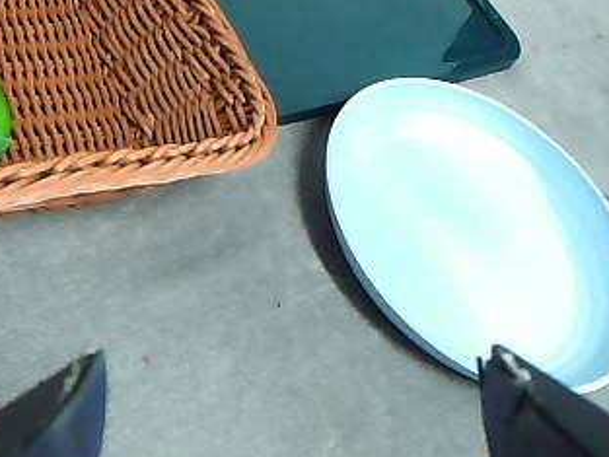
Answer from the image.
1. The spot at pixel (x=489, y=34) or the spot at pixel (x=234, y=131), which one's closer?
the spot at pixel (x=234, y=131)
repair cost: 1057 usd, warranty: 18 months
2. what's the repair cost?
1057 usd
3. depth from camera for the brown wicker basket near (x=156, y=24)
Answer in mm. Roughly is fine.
approx. 410mm
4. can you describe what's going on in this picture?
a brown woven basket, a pale blue oval dish and a dark teal flat item sit on a grey surface. a bit of something bright green shows at the left edge, inside the basket. two dark gripper fingertips poke in at the bottom corners.
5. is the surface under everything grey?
yes, it's grey.
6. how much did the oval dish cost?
i can't tell its price from the photo.
